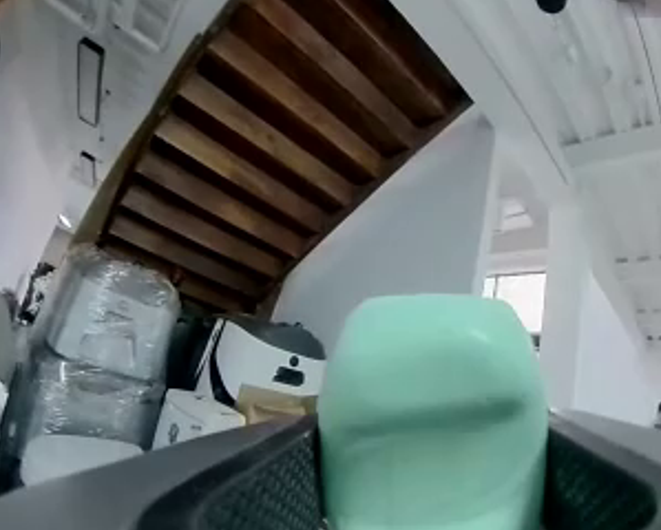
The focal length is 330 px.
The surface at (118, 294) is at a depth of 1.31 m.
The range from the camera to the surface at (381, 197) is 2.16 m.
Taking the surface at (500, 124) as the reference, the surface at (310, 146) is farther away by 0.38 m.
